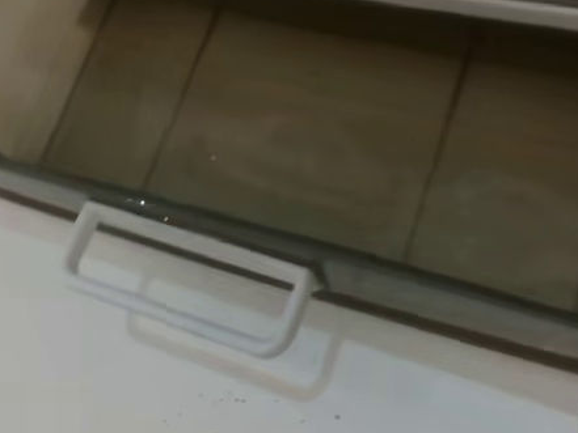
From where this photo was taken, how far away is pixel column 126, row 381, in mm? 369
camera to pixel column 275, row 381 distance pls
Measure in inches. 13.8
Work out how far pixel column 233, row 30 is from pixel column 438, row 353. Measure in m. 0.193
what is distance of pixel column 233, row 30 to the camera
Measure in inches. 16.2
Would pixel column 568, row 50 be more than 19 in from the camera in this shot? nope
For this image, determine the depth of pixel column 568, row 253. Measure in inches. 13.3
